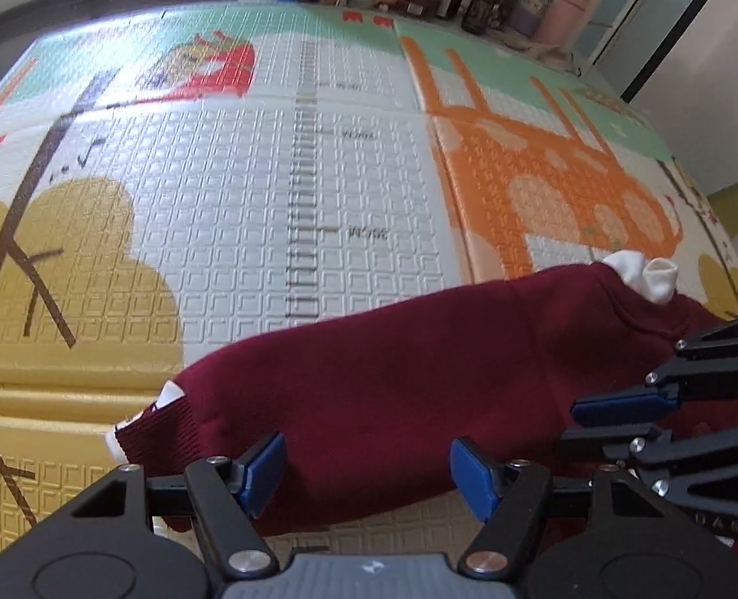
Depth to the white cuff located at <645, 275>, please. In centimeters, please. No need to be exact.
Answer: 29 centimeters.
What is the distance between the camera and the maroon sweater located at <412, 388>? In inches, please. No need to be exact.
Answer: 8 inches.
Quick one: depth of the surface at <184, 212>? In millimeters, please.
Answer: 267 millimeters.
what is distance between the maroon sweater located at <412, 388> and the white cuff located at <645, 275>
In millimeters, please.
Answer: 242 millimeters.
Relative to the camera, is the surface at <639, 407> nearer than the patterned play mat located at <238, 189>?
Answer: Yes.
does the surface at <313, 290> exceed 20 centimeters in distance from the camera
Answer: Yes.
